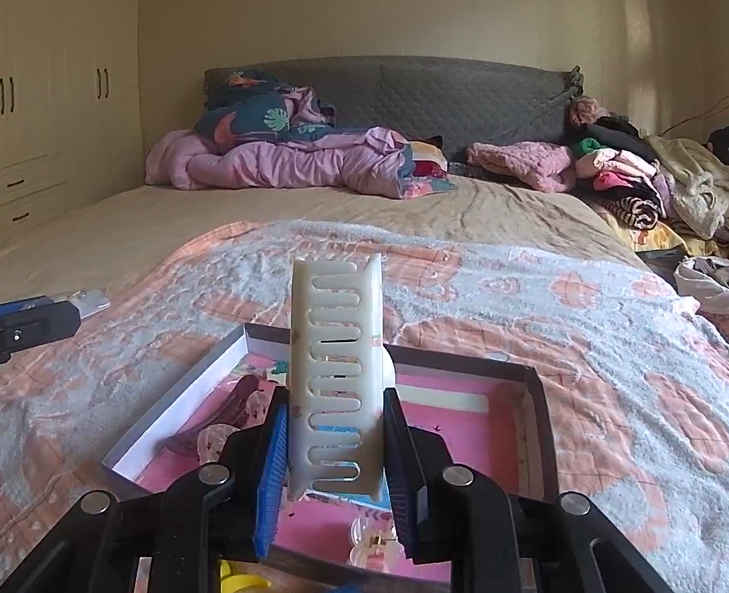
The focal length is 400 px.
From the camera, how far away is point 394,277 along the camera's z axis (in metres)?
0.62

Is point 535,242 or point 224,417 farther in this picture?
point 535,242

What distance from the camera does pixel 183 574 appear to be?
0.157ft

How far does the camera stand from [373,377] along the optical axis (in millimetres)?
108

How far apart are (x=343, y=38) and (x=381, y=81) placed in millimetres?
447

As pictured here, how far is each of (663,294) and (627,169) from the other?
96.8 cm

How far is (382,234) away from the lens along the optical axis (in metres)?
0.80

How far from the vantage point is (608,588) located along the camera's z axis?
0.05m

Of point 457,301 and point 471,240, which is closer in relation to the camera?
point 457,301

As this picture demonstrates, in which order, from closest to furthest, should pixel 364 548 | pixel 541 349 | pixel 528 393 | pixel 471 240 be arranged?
pixel 364 548
pixel 528 393
pixel 541 349
pixel 471 240

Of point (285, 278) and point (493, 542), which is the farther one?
point (285, 278)

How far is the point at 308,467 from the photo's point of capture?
0.10m

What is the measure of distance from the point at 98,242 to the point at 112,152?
6.703 feet

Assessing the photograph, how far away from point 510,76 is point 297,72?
1.19 metres

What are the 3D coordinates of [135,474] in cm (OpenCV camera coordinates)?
(-17.3, 13.7, 24.3)

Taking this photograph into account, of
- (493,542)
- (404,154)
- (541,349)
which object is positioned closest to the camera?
(493,542)

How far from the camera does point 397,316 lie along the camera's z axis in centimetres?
51.0

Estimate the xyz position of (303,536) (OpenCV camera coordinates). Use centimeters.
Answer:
(-3.7, 15.6, 22.2)

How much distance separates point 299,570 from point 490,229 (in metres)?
0.87

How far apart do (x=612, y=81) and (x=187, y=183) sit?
2.33 m

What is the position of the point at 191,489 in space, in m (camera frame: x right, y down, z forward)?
(-0.035, 0.040, 0.069)

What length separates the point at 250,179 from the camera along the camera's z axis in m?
1.38

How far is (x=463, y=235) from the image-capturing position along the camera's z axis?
0.88 meters
